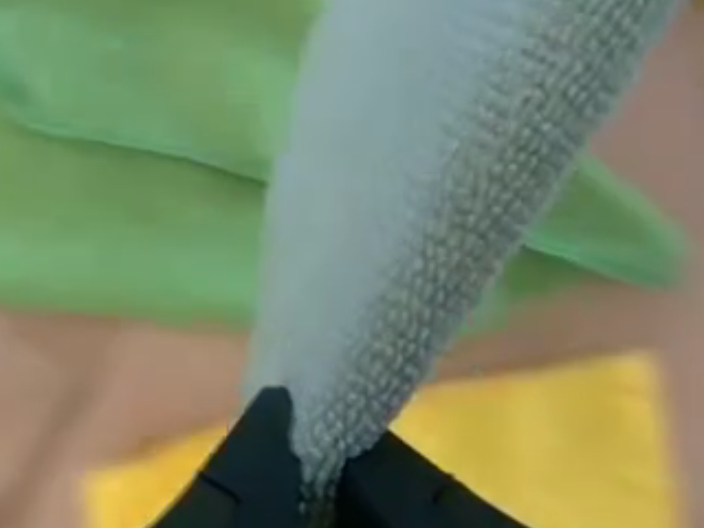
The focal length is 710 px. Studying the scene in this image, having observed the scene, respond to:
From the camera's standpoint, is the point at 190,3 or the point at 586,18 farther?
the point at 190,3

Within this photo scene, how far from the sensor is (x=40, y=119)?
292 millimetres

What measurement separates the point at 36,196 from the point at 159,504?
0.464ft

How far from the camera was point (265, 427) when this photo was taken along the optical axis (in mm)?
90

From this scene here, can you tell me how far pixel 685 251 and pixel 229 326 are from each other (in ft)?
0.586

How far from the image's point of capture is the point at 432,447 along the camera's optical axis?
0.294 m

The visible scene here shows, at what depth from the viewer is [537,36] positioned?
3.28 inches

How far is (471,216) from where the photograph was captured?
0.085 meters

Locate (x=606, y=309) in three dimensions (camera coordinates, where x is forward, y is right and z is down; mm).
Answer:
(295, 97, 18)

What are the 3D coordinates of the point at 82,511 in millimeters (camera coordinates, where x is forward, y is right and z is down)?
(297, -120, 110)

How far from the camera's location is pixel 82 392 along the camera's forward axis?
0.977 ft

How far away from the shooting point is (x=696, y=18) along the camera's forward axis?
29.5 cm

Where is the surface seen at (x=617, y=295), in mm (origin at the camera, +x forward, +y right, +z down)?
(295, 101, 13)

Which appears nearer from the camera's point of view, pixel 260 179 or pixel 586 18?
pixel 586 18

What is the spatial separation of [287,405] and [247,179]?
20.6 centimetres

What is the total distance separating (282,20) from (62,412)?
0.191 m

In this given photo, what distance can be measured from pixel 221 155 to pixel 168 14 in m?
0.062

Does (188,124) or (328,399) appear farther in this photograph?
(188,124)

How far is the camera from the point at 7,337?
29.8 cm

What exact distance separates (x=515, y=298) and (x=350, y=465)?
22.4cm

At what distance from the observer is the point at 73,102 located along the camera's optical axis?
29.2 centimetres
